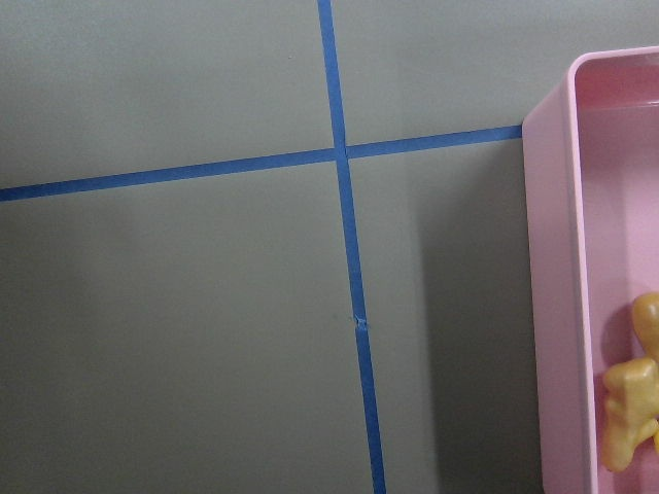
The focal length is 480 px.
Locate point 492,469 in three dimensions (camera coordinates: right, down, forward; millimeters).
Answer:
(128, 174, 378)

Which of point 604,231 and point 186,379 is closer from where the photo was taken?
point 604,231

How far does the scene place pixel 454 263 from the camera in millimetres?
373

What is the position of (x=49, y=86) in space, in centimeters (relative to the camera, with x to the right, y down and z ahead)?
(-22.4, -13.0, 38.1)

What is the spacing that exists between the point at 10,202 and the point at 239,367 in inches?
9.03

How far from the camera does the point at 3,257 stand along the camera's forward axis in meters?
0.390

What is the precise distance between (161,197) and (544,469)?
368 millimetres

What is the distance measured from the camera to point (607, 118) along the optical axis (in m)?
0.358

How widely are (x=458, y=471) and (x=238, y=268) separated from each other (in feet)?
0.781

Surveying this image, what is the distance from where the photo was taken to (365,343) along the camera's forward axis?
1.242 feet

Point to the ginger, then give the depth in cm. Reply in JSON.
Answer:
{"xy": [628, 411], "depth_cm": 33.8}

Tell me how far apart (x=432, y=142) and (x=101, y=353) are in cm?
31.4

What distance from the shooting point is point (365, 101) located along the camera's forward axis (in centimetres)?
37.1

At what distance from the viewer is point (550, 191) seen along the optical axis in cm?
30.7

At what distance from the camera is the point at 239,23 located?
1.224 ft

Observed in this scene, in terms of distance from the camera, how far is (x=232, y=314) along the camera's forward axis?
38.3 centimetres

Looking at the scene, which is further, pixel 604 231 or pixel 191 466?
pixel 191 466
